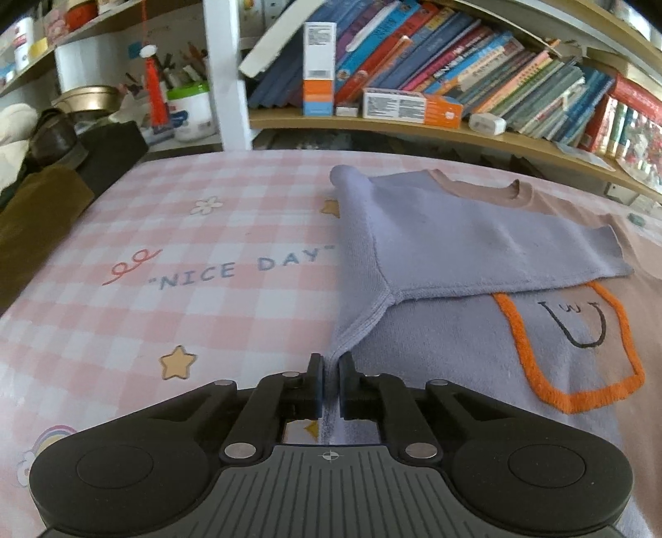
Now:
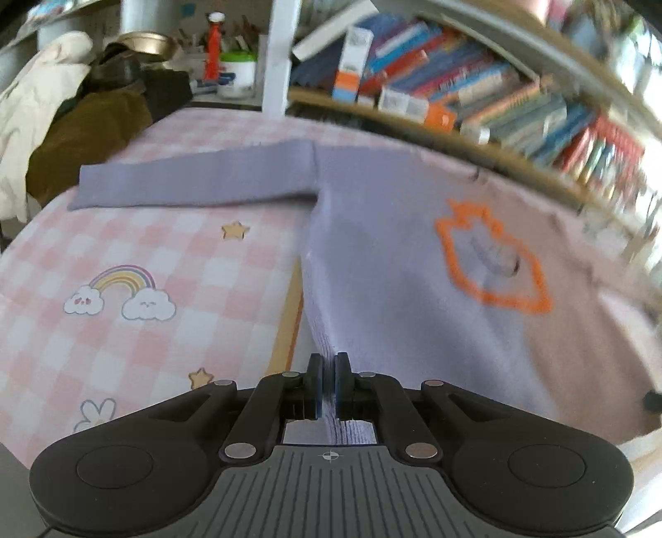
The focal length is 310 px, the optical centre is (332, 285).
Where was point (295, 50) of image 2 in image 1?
[242, 66]
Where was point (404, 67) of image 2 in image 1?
[384, 60]
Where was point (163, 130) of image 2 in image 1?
[110, 201]
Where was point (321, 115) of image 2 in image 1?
[299, 140]
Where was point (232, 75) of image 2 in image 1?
[184, 114]
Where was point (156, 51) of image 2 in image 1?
[99, 105]
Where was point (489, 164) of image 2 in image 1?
[506, 157]
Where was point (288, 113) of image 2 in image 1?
[258, 145]
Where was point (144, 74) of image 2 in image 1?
[83, 137]
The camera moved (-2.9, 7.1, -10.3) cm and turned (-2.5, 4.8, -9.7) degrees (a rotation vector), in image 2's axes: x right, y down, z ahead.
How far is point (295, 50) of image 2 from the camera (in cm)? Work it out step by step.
In image 1: (242, 66)
Lens distortion: too large to triangulate
Estimated depth ≈ 39.0 cm
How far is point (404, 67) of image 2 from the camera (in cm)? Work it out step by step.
In image 1: (384, 60)
Lens distortion: too large to triangulate
Estimated depth ≈ 46.6 cm
